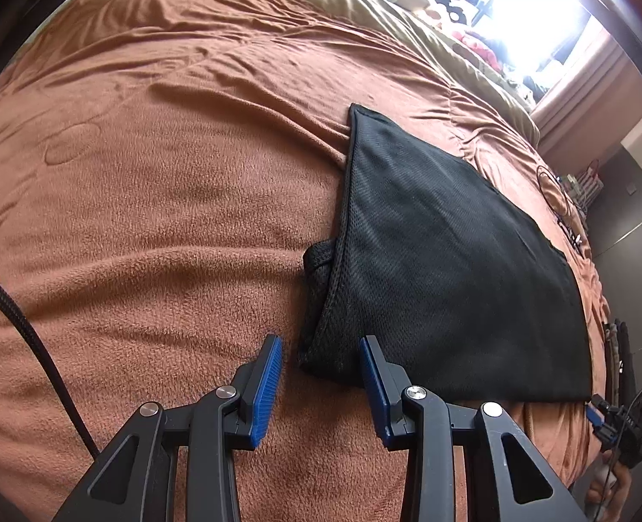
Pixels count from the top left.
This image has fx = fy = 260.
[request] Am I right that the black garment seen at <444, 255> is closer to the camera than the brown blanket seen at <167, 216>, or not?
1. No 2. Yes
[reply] 1
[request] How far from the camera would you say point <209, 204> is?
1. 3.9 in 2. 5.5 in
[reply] 2
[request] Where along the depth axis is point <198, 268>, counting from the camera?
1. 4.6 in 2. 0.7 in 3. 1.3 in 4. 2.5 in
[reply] 1
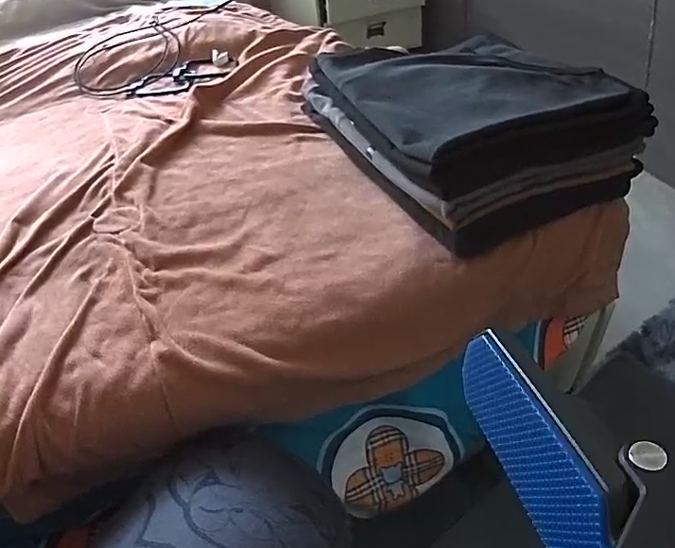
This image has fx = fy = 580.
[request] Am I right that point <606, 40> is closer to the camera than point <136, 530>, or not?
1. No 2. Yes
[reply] 1
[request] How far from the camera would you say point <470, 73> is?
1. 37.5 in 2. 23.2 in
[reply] 2
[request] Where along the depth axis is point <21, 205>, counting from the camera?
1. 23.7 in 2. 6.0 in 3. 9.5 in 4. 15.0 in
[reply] 1
